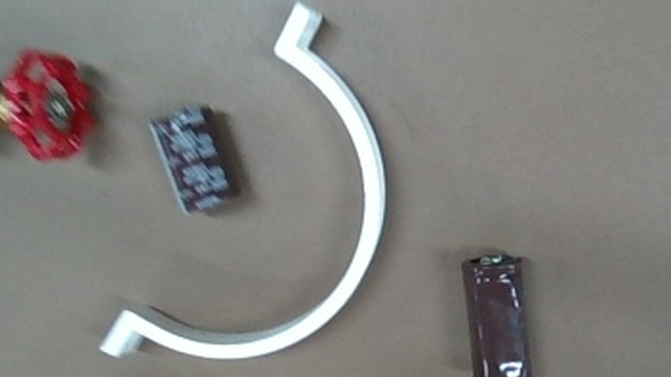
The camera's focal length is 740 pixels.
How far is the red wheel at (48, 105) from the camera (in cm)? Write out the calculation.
Actual size ≈ 4.8 cm
Edge pixels: (45, 54), (52, 159)
Size in pixels = √((52 − 45)² + (159 − 54)²) = 105 px
Depth = focal length × actual size ÷ size in pixels = 740 × 4.8 ÷ 105 = 33.8 cm
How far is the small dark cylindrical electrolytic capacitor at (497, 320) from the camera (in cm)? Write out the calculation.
Actual size ≈ 2.7 cm
Edge pixels: (470, 323), (525, 318)
Size in pixels = √((525 − 470)² + (323 − 318)²) = 55 px
Depth = focal length × actual size ÷ size in pixels = 740 × 2.7 ÷ 55 = 36.3 cm
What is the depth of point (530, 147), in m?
0.368
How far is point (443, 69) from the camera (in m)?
0.363
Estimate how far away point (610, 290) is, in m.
0.379
